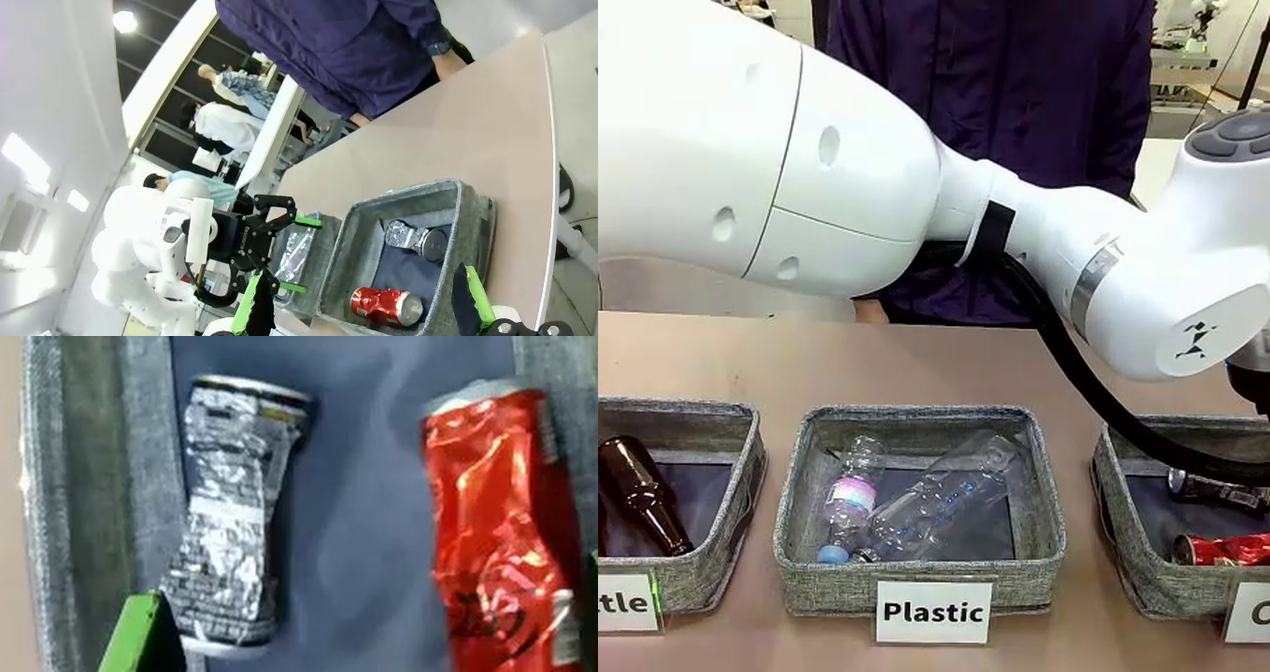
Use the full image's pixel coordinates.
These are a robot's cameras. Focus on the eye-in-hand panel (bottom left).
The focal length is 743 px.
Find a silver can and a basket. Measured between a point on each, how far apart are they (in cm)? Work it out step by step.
Silver can: pixel (235, 514), depth ≈ 28.7 cm
Basket: pixel (66, 485), depth ≈ 30.1 cm
Gap across the image ≈ 7.2 cm
Depth gap = 30.1 - 28.7 = 1.4 cm
Total distance = √(gap across the image² + depth gap²) = √(7.2² + 1.4²) = 7.3 cm
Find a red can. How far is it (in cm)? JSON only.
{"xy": [504, 555], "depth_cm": 23.4}
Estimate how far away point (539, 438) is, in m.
0.24
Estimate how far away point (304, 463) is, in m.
0.31
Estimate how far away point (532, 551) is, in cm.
23.1
